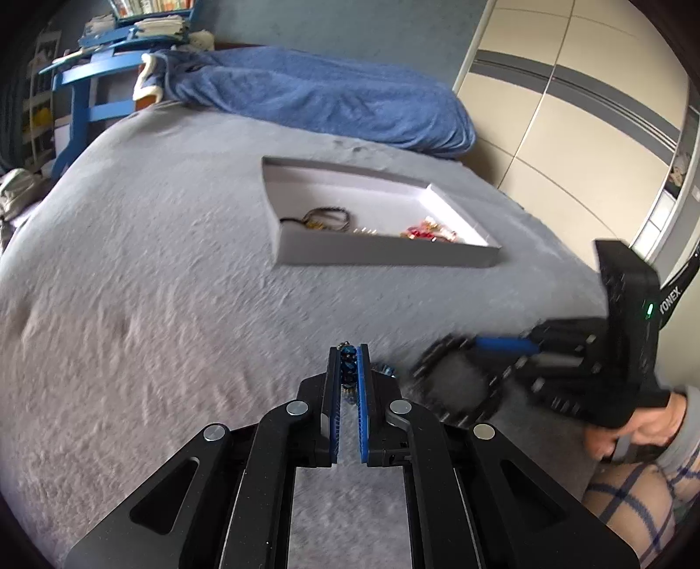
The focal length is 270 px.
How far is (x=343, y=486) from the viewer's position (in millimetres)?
110

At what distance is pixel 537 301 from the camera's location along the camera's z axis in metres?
0.329

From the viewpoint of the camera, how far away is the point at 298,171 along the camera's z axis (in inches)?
13.75

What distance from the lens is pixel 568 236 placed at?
3.475 feet

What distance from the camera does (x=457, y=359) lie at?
0.651ft

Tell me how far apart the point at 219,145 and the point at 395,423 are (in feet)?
1.787

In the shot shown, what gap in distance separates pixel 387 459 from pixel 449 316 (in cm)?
19.5

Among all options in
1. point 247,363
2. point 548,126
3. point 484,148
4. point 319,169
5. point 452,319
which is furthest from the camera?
point 484,148

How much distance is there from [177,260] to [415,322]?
206 mm

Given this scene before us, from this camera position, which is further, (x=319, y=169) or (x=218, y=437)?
(x=319, y=169)

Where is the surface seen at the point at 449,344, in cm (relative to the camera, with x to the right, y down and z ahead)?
(8.0, 4.4, 20.6)

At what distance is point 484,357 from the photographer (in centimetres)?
18.8

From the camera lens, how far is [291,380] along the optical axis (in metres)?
0.150

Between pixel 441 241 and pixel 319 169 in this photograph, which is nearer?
pixel 441 241

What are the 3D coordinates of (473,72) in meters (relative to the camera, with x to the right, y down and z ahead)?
(0.956, -1.685, 1.421)

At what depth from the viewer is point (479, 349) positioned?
7.77 inches

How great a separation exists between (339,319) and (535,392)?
151 millimetres

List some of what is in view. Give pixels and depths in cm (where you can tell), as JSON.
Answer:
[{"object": "dark cord necklace", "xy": [328, 216]}, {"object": "blue bead necklace", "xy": [348, 365]}, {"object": "blue chair", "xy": [84, 88]}, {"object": "blue blanket", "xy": [328, 96], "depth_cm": 80.0}, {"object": "wardrobe", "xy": [568, 109]}, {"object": "shallow grey box", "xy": [385, 256], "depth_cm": 25.7}]
